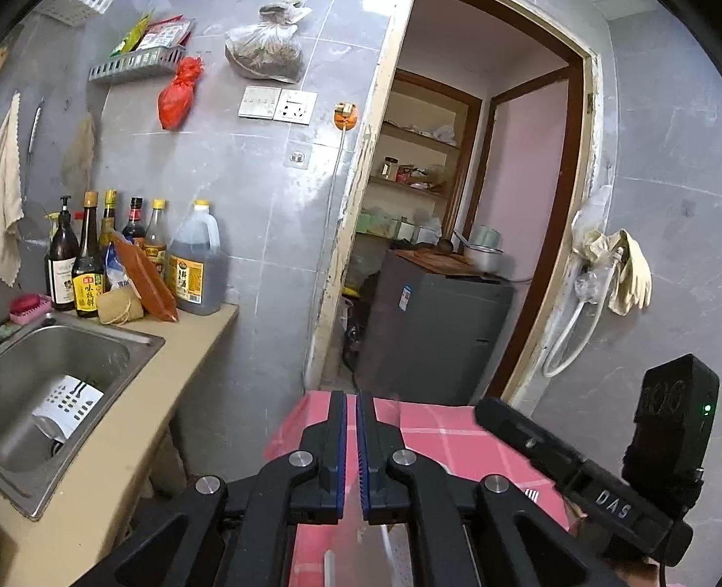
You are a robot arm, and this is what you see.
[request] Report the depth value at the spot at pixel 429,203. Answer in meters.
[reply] 2.037m
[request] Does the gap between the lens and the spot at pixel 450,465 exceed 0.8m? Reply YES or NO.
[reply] NO
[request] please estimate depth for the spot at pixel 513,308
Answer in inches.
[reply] 49.4in
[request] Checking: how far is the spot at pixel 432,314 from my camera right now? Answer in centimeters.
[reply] 119.8cm
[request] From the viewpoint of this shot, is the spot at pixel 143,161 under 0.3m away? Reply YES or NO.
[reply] NO
